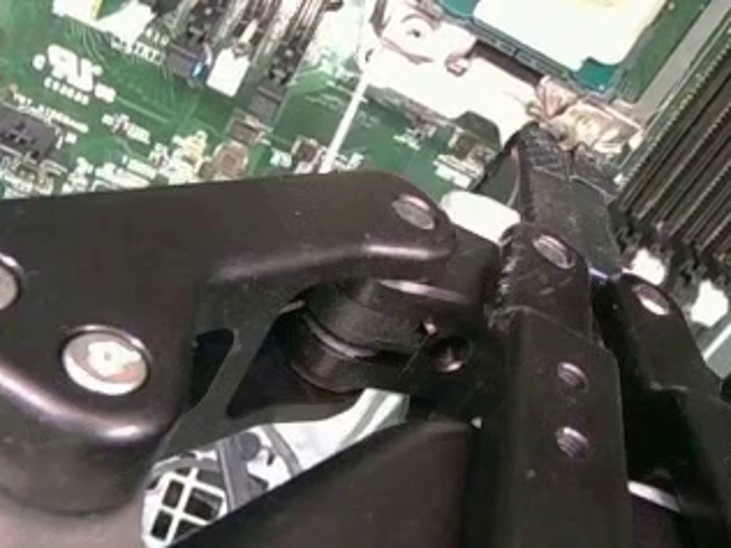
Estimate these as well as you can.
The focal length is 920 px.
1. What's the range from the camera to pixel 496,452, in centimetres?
Approx. 7.8 centimetres.
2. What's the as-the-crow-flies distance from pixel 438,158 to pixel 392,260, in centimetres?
Approx. 13.3 centimetres.
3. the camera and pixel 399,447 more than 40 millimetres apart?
Yes.
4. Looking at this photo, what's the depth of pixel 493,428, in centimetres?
Approx. 8.2 centimetres.
